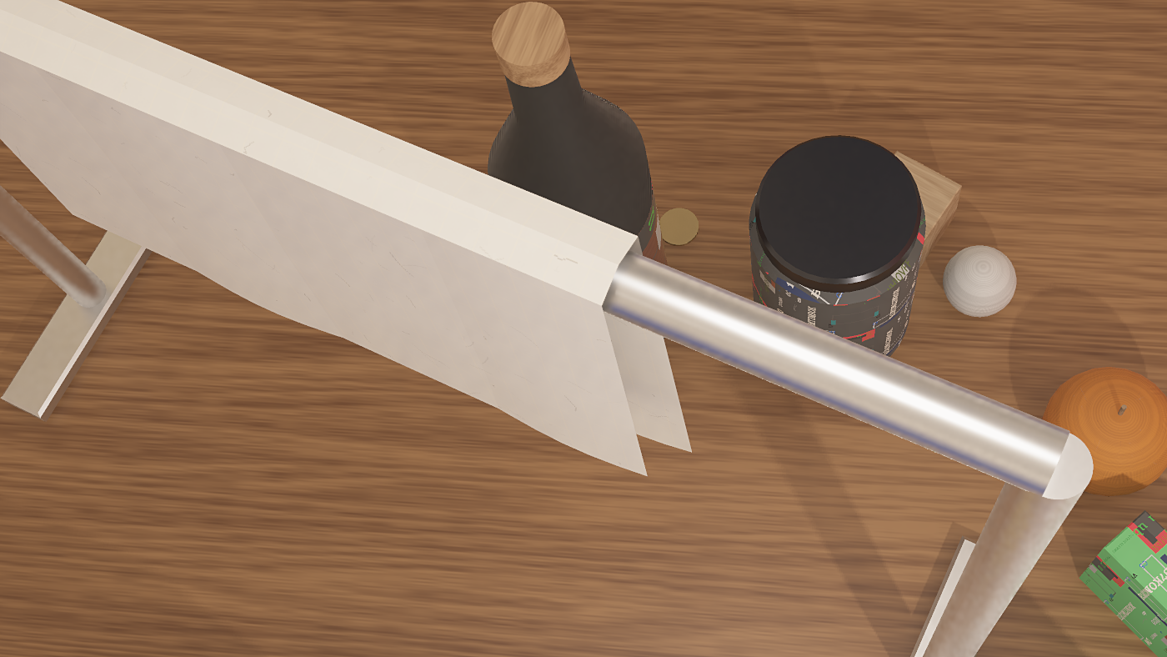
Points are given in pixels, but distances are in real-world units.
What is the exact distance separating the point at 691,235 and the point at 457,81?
0.607 feet

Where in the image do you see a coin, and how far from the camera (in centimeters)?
[678, 227], 92.0 centimeters

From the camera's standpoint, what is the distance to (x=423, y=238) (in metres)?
0.465

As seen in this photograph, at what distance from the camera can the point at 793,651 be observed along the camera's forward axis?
0.825 m

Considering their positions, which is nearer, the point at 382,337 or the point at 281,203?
the point at 281,203

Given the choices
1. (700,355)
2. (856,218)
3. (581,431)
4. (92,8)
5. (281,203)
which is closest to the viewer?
(281,203)

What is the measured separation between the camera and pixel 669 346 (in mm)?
896

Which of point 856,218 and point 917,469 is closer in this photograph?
point 856,218

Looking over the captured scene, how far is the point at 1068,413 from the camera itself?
2.616ft

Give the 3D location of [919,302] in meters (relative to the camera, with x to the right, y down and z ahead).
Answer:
(0.192, -0.015, 0.886)

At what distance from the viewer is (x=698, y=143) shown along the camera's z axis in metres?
0.940

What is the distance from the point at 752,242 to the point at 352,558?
0.953 feet

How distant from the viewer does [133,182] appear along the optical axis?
569mm

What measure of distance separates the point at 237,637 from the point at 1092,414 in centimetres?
47.5

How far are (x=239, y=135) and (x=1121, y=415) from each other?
0.499m

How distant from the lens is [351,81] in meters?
0.987

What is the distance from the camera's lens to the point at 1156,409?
0.789 m

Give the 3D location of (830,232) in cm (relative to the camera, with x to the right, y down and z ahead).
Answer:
(12.1, -4.7, 75.8)
